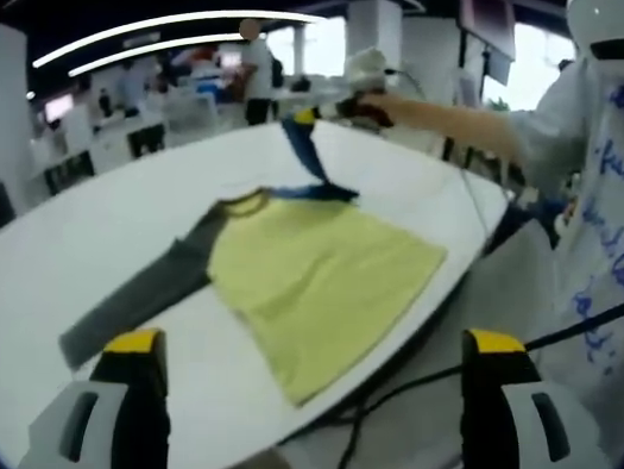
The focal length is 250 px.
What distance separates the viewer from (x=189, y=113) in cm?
165.3

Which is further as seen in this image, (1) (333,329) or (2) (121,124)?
(2) (121,124)

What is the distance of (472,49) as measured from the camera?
9.118 ft

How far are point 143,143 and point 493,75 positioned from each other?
313.5cm

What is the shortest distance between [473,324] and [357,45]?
4830mm

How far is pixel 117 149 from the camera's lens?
5.480ft

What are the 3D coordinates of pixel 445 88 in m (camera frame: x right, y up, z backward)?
(2.404, 2.614, -3.546)

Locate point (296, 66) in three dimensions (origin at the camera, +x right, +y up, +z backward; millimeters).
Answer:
(-372, 3957, -5009)

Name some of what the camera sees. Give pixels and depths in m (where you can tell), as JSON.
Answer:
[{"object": "blue sleeve", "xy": [309, 157]}, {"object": "big white table", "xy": [65, 246]}, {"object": "shirt", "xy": [315, 276], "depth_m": 0.401}]

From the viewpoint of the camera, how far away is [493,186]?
0.712 meters

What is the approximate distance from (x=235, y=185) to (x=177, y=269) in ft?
1.112

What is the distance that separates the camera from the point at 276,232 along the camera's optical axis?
49.3 centimetres

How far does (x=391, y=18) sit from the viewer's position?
9.980 ft

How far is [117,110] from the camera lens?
3.223 meters

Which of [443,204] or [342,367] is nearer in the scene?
[342,367]

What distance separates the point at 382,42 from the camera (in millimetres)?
3260

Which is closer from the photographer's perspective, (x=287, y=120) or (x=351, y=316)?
(x=351, y=316)

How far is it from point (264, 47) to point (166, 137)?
1.142 meters
